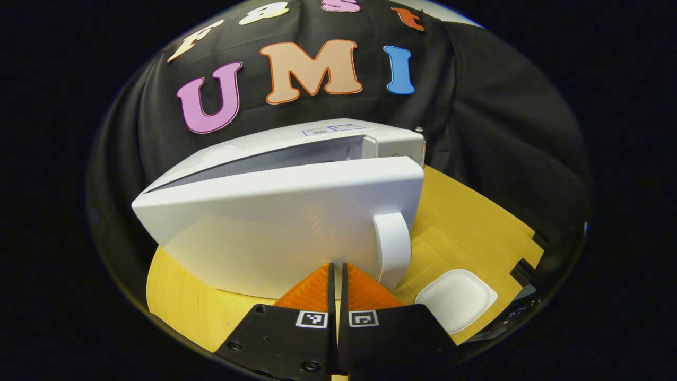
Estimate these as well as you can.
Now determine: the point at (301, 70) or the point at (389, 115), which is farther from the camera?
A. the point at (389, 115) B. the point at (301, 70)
A. the point at (389, 115)
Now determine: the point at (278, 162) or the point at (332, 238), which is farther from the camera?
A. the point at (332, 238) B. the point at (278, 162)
B. the point at (278, 162)
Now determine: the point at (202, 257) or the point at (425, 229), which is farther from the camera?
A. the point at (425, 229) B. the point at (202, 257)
A. the point at (425, 229)
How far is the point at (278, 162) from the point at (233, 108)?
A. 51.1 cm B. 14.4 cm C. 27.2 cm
A. 51.1 cm
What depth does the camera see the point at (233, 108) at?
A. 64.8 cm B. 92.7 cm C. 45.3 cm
C. 45.3 cm
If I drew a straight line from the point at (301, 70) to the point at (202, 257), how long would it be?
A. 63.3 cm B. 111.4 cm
A. 63.3 cm
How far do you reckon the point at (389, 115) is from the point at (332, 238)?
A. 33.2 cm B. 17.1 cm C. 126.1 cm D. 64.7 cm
D. 64.7 cm
